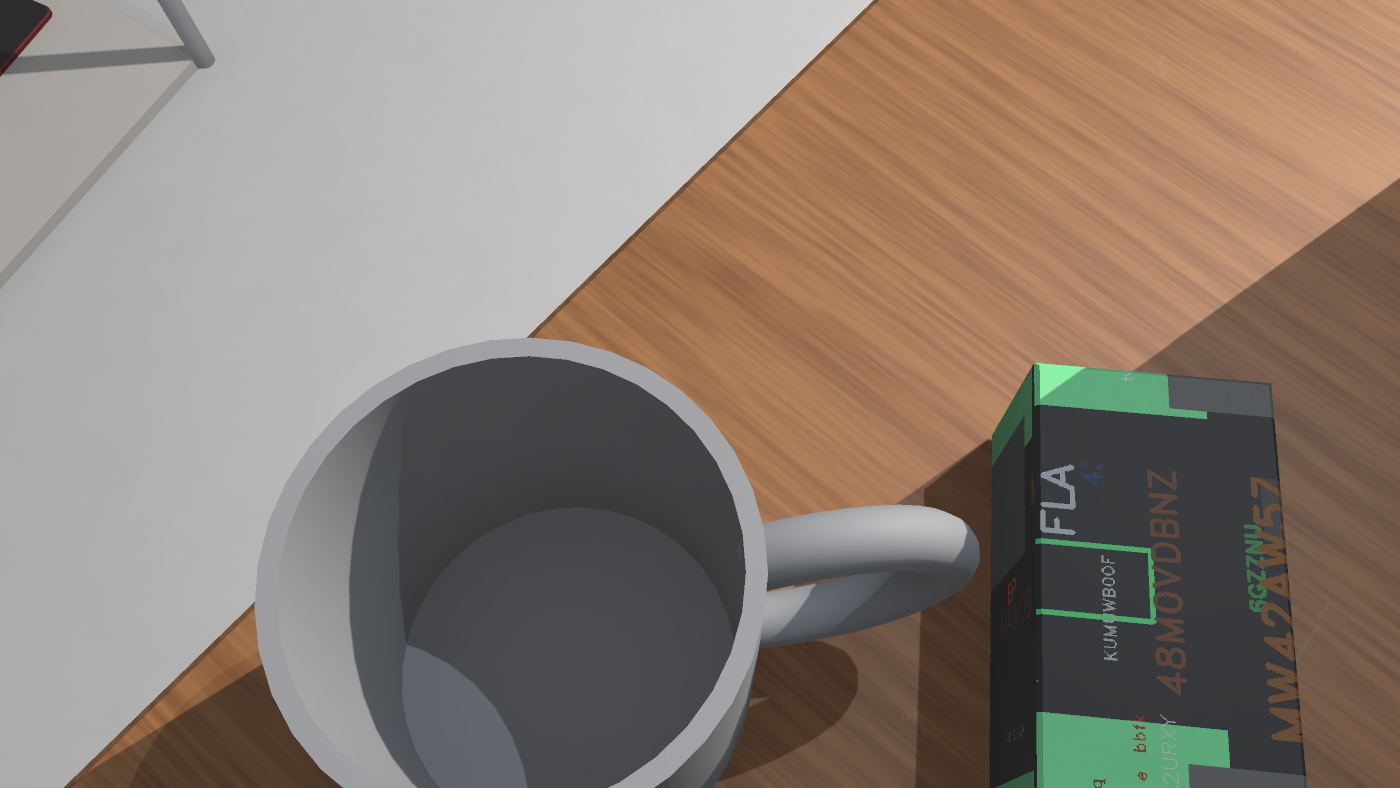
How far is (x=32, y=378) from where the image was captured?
1247 mm

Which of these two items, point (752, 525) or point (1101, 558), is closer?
point (752, 525)

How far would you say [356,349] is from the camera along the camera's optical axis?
4.121 ft

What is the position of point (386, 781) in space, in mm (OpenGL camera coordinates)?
(-43, -53, -167)

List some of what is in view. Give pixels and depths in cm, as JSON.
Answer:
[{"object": "mug", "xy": [553, 578], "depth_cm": 24.0}]

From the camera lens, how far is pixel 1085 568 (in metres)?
0.205

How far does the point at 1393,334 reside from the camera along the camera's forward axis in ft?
0.864

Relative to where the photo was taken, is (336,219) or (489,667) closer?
(489,667)

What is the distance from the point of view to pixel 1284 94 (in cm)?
28.8

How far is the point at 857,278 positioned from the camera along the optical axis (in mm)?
270

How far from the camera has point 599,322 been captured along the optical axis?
26.6 cm

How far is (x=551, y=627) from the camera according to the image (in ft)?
0.776

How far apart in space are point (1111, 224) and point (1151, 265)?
0.042 feet

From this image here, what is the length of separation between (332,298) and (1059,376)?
1155mm

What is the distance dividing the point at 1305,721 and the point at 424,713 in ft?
0.546

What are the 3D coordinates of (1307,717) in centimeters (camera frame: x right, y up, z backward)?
(11.5, -6.1, -23.2)

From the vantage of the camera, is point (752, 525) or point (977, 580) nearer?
point (752, 525)

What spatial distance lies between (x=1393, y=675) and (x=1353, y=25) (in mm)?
157
